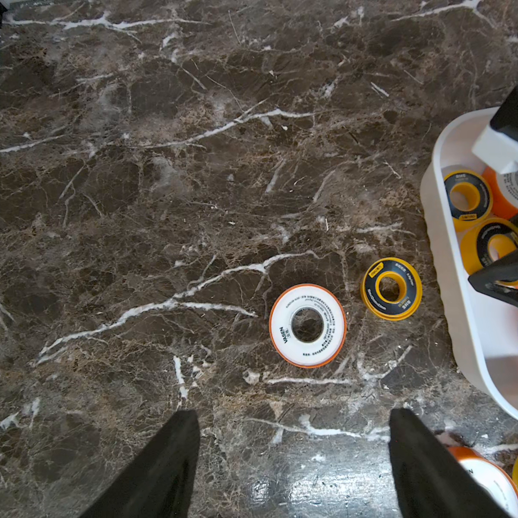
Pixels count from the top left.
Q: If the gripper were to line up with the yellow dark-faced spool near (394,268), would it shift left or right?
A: right
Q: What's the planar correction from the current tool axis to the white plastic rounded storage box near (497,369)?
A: right 7.6 in; down 4.8 in
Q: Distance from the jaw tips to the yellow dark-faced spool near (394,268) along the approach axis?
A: 7.3 in
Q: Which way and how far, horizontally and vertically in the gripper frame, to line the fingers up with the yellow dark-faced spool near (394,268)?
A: right 3.9 in; down 1.9 in
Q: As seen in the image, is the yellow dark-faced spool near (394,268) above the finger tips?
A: yes
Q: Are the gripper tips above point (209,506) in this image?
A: yes
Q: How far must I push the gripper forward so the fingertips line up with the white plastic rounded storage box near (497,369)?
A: 5.4 in
